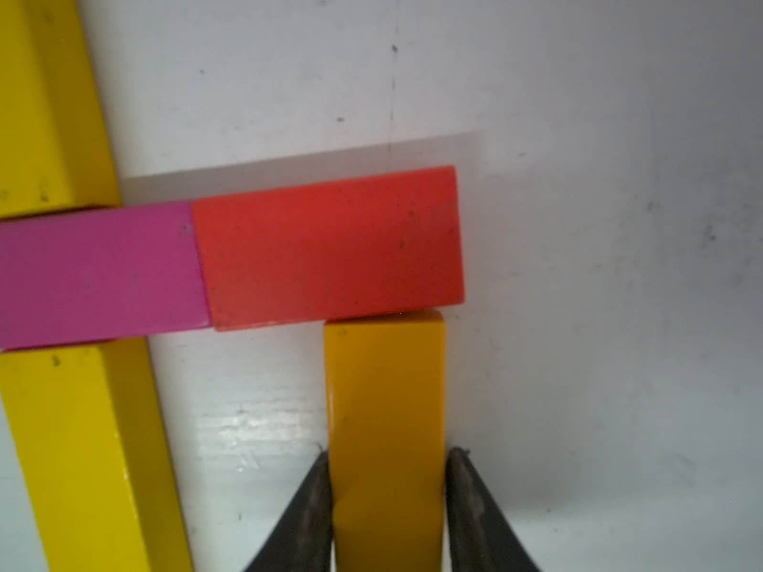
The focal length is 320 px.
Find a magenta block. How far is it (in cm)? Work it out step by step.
Pixel: (91, 275)
Edges: (71, 213), (86, 340)
Apparent span = √((86 − 71)² + (340 − 213)²) = 128 px
True span ≈ 2.6 cm
Distance from the camera = focal length × true span ÷ apparent span = 320 × 2.6 ÷ 128 = 6.5 cm
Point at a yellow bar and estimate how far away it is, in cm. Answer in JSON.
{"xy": [78, 394], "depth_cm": 7.7}
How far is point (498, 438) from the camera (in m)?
0.092
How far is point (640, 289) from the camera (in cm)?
8.4
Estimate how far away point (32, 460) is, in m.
0.080
